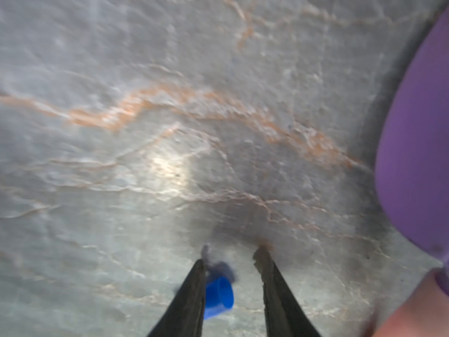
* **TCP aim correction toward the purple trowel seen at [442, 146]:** Right: 64 mm, up: 66 mm.
